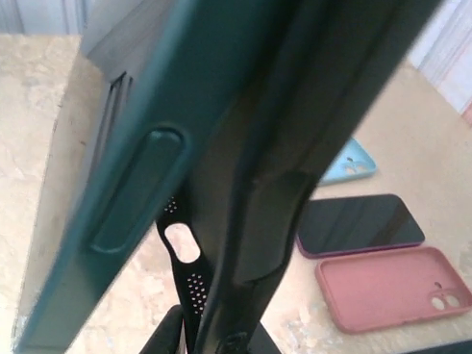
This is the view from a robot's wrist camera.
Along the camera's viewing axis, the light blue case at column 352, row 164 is 479 millimetres out.
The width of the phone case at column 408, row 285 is 77 millimetres.
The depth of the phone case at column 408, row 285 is 381 millimetres.
